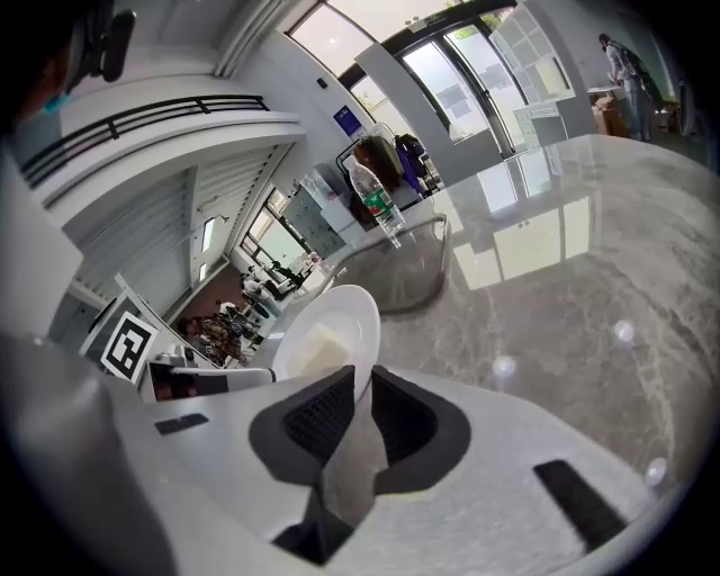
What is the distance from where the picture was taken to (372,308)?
0.455 feet

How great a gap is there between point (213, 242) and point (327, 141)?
387.9 centimetres

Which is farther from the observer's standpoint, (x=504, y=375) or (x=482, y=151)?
(x=482, y=151)

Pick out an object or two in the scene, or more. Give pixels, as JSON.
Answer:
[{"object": "plate", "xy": [327, 330]}]

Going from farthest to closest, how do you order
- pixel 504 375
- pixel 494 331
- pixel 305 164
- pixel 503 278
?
1. pixel 305 164
2. pixel 503 278
3. pixel 494 331
4. pixel 504 375

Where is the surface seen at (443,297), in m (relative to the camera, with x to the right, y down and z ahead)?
(0.101, 0.021, 0.197)

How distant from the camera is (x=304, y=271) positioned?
3855mm

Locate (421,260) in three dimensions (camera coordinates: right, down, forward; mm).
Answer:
(102, -35, 283)

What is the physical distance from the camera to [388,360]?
0.598 ft

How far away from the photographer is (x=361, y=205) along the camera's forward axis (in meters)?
2.780

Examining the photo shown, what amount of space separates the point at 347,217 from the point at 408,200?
115.4cm

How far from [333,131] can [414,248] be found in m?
3.345

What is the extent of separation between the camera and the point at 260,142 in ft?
6.237

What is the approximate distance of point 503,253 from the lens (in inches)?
6.96

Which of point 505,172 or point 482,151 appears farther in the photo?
point 482,151

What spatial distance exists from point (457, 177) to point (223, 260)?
19.699 ft

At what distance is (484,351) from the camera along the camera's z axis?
12.4 centimetres

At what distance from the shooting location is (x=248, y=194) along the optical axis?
346.1 centimetres
